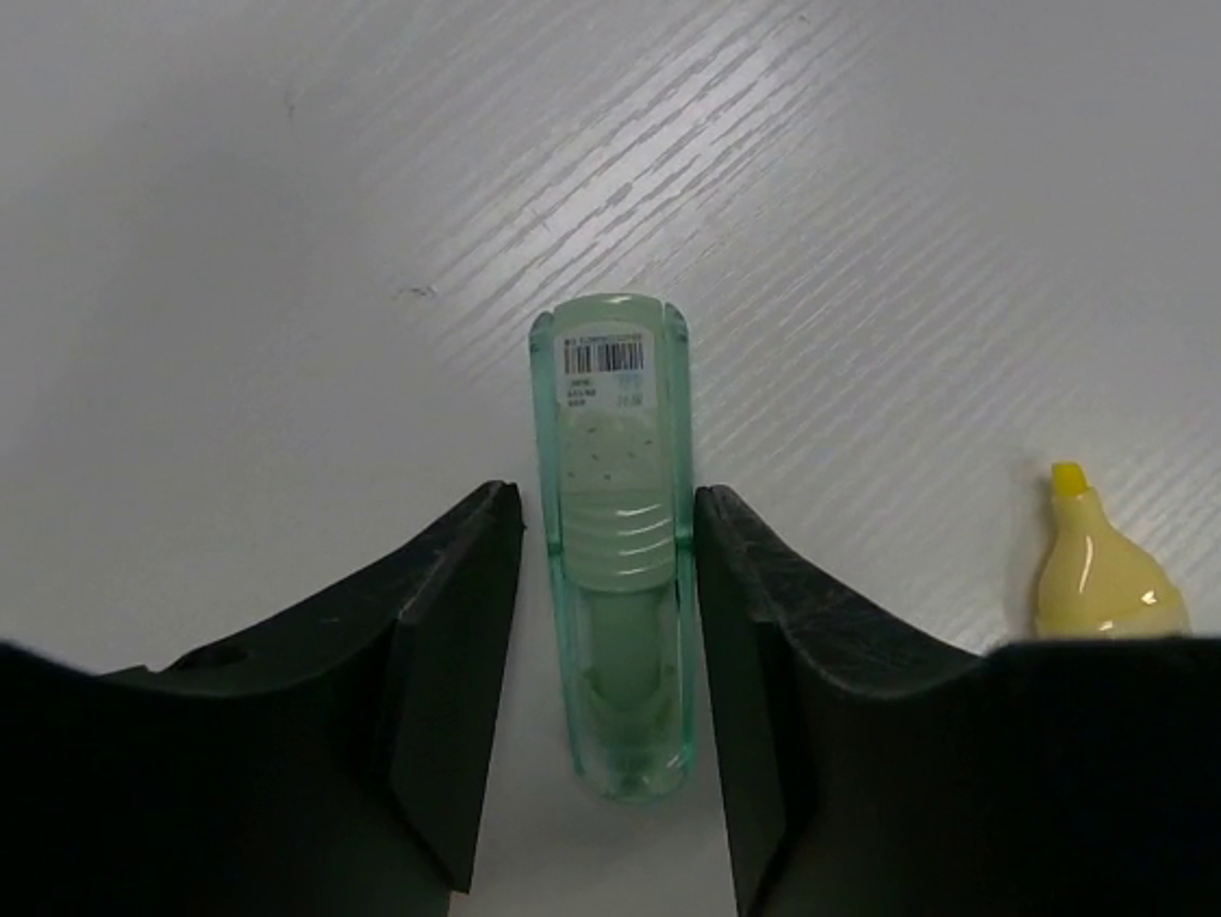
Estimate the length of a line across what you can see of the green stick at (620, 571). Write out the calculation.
True span: about 8.7 cm
Endpoints: (606, 294), (633, 801)
Span in pixels = sqrt((633 - 606)^2 + (801 - 294)^2) = 508 px
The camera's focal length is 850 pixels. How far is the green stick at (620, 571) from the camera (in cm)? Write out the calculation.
Distance from the camera = focal length * true span / span in pixels = 850 * 8.7 / 508 = 14.6 cm
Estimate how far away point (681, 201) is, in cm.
15.1
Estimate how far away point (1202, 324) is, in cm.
14.9
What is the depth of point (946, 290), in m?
0.150
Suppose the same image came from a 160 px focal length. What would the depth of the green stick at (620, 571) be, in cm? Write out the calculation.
Distance from the camera = focal length * true span / span in pixels = 160 * 8.7 / 508 = 2.7 cm
